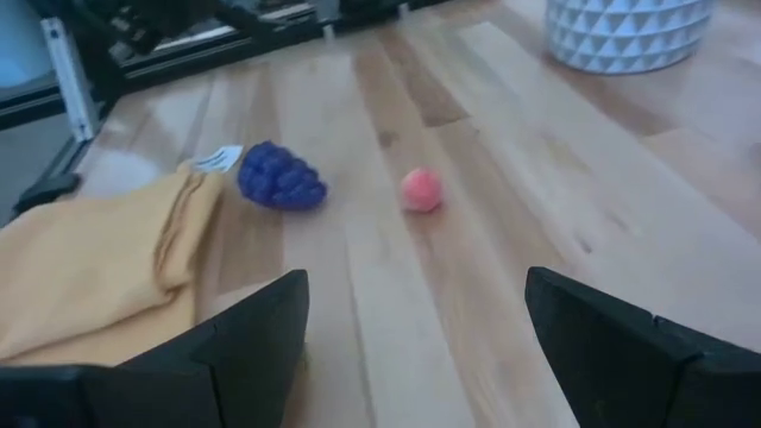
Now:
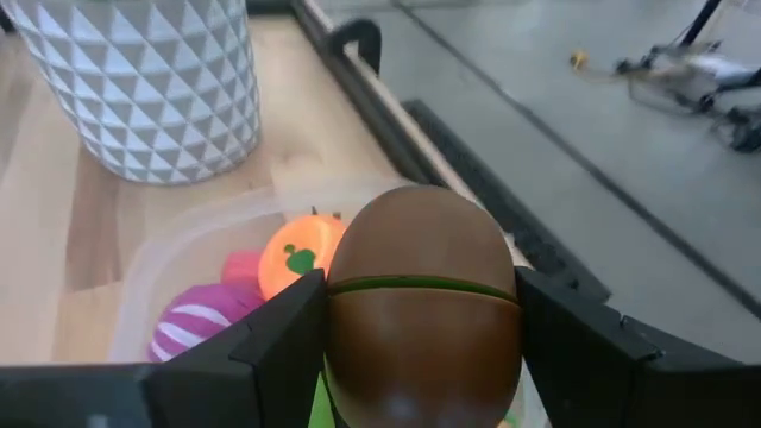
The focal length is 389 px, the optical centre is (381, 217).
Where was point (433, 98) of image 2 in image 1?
hidden
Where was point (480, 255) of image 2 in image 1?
moved
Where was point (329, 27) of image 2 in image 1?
out of view
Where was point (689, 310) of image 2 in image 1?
out of view
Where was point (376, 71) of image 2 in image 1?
out of view
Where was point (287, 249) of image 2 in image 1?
out of view
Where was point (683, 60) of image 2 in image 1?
out of view
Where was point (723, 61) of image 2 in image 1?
out of view
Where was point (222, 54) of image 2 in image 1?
out of view
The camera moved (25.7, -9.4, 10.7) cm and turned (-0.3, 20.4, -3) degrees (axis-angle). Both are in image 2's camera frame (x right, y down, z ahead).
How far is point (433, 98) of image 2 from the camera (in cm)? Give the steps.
Same point in image 1: hidden, so can't triangulate
Estimated depth ≈ 208.0 cm
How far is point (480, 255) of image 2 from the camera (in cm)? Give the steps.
Same point in image 1: it moved, so can't triangulate
Estimated depth ≈ 9.3 cm
